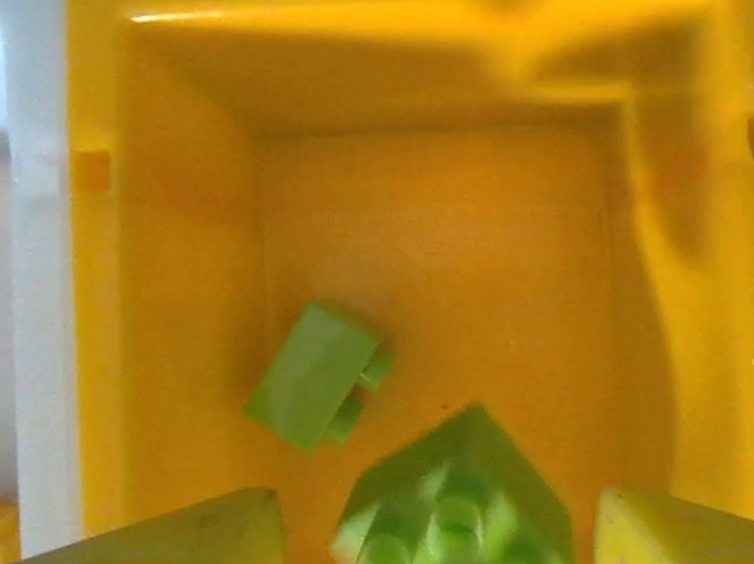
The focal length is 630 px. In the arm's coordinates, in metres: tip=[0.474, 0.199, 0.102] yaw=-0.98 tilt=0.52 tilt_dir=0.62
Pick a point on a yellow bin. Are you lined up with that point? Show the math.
Yellow bin: at (101, 282)
Spot straight below the gripper: (442, 430)
Error right in the picture ≈ -0.055 m
Error up in the picture ≈ 0.037 m
Picture right, in the arm's axes = (cos(yaw), sin(yaw)) = (cos(-0.98), sin(-0.98)) = (0.557, -0.830)
Picture up, in the arm's axes = (-sin(yaw), cos(yaw)) = (0.830, 0.557)
Move = error right × picture right + error up × picture up = -0.055 × (0.557, -0.830) + 0.037 × (0.830, 0.557) = (0.000, 0.066) m
New position = tip + move = (0.474, 0.199) + (0.000, 0.066) = (0.474, 0.265) m
Distance to move = √(0.000² + 0.066²) = 0.066 m
Lined up (within 0.02 m)? 0.066 ≥ 0.02, so no
